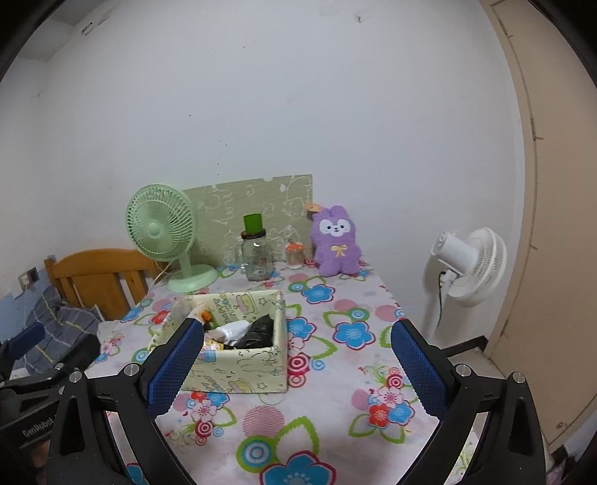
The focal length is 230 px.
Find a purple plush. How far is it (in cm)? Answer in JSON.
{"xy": [338, 253], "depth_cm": 63.1}
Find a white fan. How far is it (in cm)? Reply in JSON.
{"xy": [475, 261], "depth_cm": 58.5}
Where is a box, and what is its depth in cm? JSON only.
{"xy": [249, 369], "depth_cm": 27.0}
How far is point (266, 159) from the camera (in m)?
0.670
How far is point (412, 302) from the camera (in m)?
0.872
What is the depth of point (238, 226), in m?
0.744
